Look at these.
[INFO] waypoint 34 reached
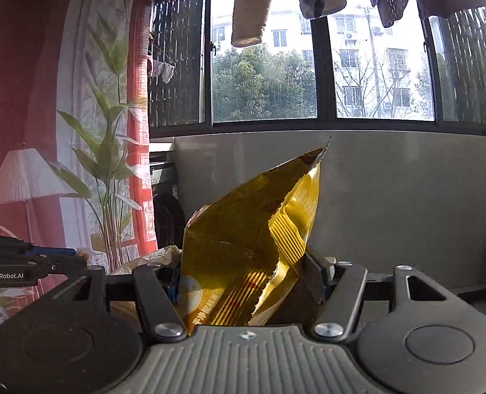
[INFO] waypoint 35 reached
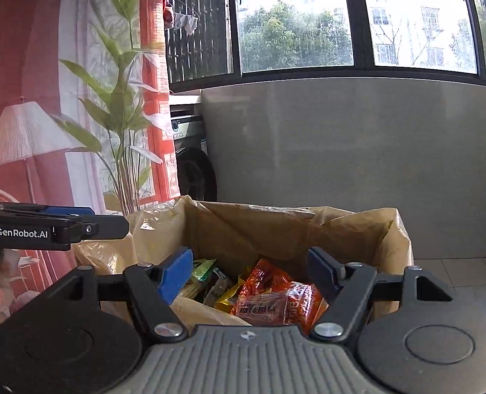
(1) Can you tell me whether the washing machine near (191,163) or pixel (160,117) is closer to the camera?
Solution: Pixel (160,117) sits closer.
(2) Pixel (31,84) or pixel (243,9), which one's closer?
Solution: Pixel (31,84) is in front.
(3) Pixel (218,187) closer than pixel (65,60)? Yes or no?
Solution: No
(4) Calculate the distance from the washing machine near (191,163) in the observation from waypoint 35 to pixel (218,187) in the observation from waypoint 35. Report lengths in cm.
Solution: roughly 30.4 centimetres
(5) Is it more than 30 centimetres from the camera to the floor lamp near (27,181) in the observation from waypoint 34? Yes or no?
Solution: Yes
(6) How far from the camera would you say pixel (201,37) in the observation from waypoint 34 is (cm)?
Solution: Close to 159.3 centimetres.
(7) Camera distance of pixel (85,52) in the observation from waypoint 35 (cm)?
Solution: Roughly 52.6 centimetres.
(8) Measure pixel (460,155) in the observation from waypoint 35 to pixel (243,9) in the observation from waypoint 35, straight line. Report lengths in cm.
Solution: It's about 147.0 centimetres.
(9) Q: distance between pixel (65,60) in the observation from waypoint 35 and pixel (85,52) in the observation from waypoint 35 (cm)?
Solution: Around 6.1 centimetres, point to point.
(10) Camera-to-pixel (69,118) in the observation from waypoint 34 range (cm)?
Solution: It's 59.9 centimetres away.
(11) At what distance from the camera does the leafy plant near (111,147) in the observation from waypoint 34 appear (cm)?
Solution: Somewhere near 75.6 centimetres.
